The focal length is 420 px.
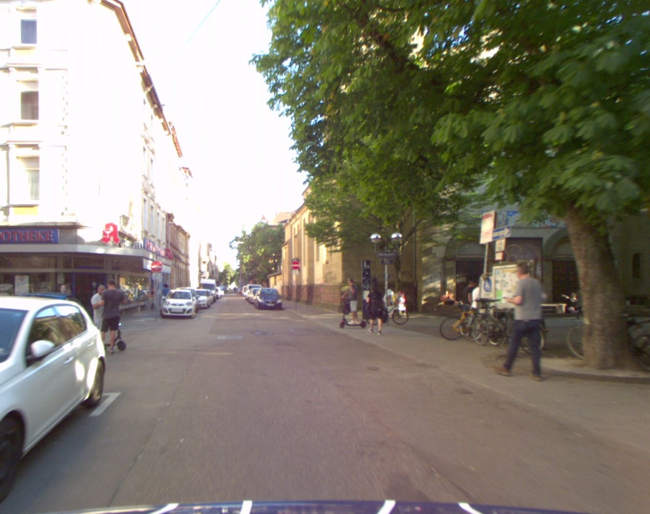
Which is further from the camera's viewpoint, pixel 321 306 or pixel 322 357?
pixel 321 306

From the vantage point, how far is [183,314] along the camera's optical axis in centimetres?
2010

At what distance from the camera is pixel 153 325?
17.5m

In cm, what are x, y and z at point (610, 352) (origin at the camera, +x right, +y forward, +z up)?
(470, 806, -167)

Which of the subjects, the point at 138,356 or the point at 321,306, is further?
the point at 321,306

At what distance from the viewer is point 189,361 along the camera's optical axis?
351 inches

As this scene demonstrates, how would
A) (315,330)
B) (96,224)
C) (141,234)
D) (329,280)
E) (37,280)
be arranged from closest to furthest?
(315,330) → (96,224) → (37,280) → (141,234) → (329,280)

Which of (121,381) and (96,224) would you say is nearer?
(121,381)

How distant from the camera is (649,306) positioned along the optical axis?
28009mm

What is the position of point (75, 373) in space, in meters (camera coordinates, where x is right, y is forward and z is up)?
(-2.87, 4.32, -1.33)

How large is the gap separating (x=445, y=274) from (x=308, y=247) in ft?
42.9

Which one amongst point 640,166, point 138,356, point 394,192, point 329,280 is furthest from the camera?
point 329,280

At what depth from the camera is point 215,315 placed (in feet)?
77.4

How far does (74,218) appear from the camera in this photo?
17078 mm

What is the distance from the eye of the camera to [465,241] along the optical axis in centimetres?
2190

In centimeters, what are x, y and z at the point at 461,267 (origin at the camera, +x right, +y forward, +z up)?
(732, 2557, -72)

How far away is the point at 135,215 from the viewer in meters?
22.9

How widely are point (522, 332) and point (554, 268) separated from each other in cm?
2150

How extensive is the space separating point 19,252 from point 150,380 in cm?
1243

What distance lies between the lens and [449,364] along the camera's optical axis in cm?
928

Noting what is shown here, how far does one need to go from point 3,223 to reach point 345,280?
57.1 ft

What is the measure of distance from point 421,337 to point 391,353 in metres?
4.00

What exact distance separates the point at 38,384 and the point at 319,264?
30.3 m
